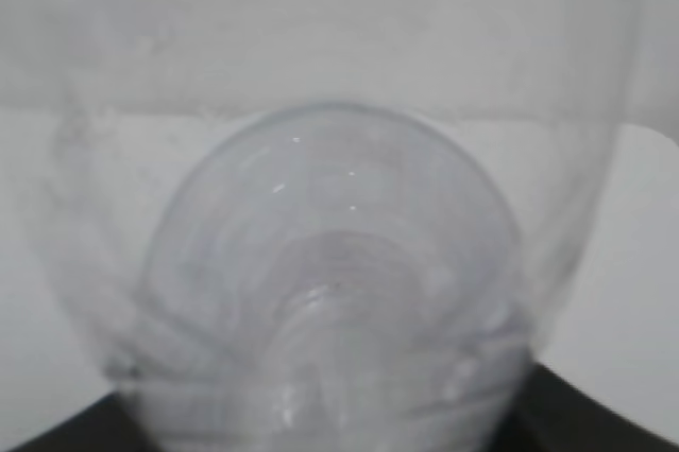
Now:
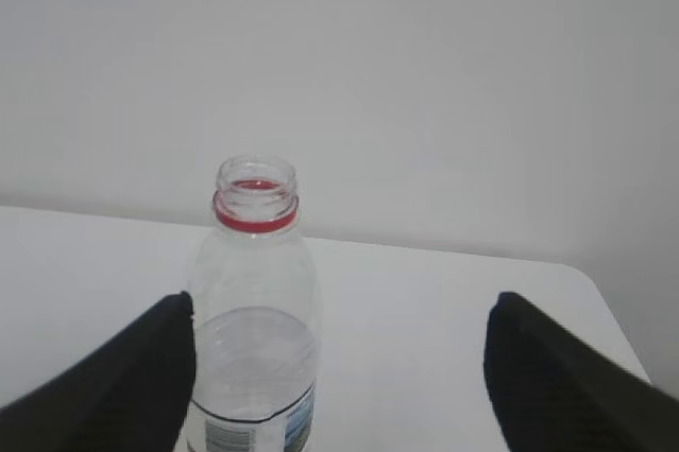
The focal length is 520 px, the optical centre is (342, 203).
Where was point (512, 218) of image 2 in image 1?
[565, 68]
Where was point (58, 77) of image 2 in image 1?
out of view
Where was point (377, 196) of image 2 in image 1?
[388, 57]
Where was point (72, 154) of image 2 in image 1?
out of view
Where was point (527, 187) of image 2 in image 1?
[586, 21]
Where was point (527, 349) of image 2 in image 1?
on the gripper
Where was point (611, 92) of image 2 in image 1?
out of view
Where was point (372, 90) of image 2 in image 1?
out of view
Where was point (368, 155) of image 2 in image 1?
out of view
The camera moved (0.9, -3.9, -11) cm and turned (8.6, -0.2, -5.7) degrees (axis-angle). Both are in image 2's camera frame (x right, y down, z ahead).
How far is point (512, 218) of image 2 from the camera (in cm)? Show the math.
Same point in image 1: (565, 68)
Lens distortion: small
Without the rotation = (565, 68) rotated by (-8.6, 0.2, 5.7) degrees = (570, 171)
Disparity in x = 570 − 512 = 58 px
Pixels from centre = 570 − 342 = 228 px
Depth = (focal length × move right − pixels from centre × move ahead) / disparity = (520 × 0.9 − 228 × (-11)) / 58 = (468 − (-2508)) / 58 = 2976 / 58 = 51.3 cm
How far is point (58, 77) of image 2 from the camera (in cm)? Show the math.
Same point in image 1: out of view, so can't triangulate
Depth ≈ 45.3 cm
